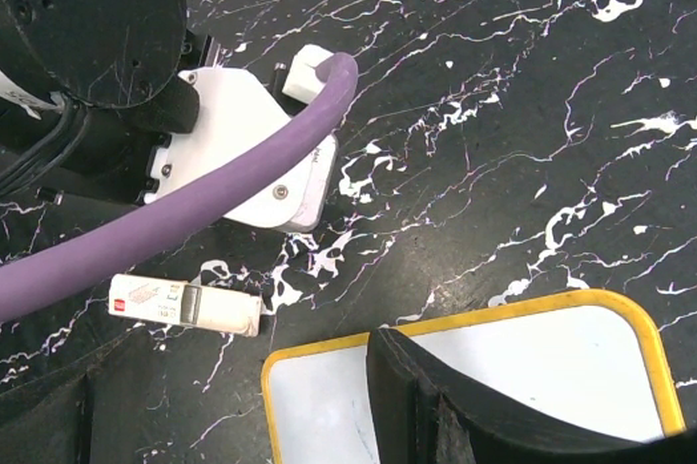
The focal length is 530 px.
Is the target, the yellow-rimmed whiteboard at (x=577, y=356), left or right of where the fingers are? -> Right.
